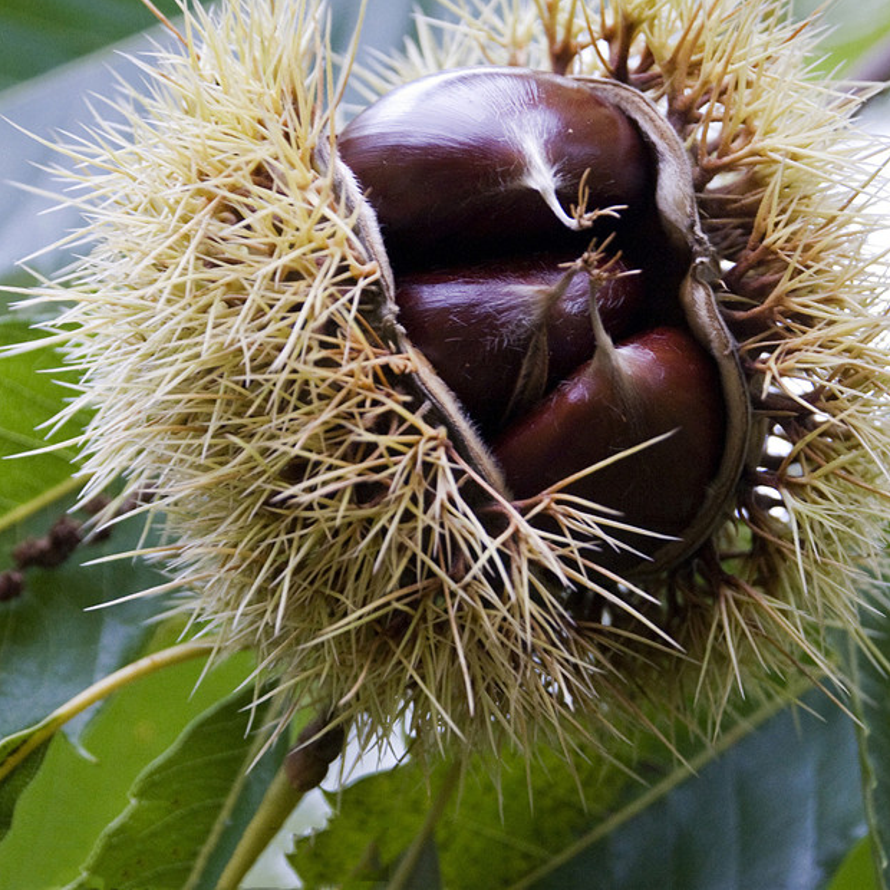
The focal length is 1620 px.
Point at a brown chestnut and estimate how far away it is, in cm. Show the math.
Position in the image: (493, 162)
Edges: (346, 162), (650, 160)
Size in pixels = sqrt((650 - 346)**2 + (162 - 160)**2) = 304 px
Real size ~ 2.7 cm
Distance from the camera = focal length * real size / size in pixels = 1620 * 2.7 / 304 = 14.4 cm
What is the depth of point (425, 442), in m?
0.133
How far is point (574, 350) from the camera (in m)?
0.142
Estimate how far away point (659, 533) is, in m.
0.144
